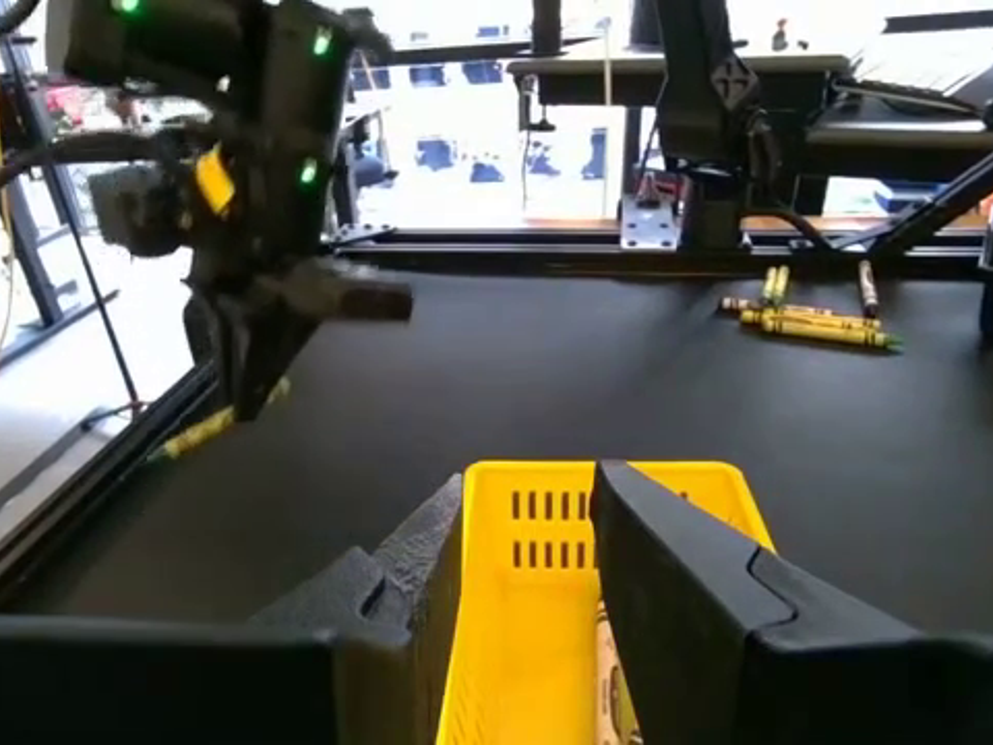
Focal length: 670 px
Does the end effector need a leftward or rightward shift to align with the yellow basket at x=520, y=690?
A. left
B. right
B
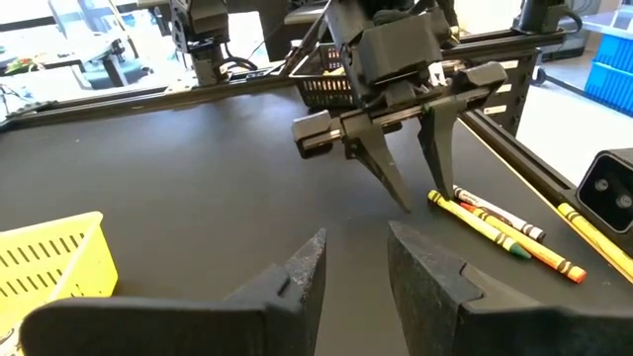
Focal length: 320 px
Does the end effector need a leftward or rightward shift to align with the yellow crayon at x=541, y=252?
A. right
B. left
A
